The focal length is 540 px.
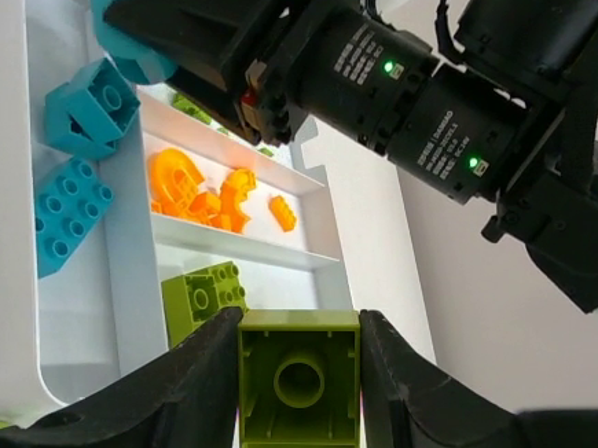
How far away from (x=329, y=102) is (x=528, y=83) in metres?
0.093

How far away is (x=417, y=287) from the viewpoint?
84.7 centimetres

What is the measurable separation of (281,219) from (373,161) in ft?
1.181

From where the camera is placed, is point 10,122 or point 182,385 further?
point 10,122

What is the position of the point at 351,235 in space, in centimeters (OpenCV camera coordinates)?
(6.5, 1.5, 66.3)

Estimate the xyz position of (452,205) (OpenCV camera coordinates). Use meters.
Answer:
(0.263, -0.031, 0.906)

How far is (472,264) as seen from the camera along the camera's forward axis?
2.839 ft

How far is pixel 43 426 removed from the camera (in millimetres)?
71

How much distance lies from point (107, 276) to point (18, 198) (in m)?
0.082

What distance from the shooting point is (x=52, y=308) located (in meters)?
0.279

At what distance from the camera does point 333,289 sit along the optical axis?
20.82 inches

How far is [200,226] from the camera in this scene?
1.151ft

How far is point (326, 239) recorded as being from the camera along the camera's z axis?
0.542m

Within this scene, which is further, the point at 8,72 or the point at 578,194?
the point at 8,72

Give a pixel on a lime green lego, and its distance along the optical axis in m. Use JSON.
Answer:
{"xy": [299, 392], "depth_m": 0.133}

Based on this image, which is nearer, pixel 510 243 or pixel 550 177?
pixel 550 177

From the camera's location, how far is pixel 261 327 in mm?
129

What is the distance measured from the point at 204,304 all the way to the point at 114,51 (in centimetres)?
15.6
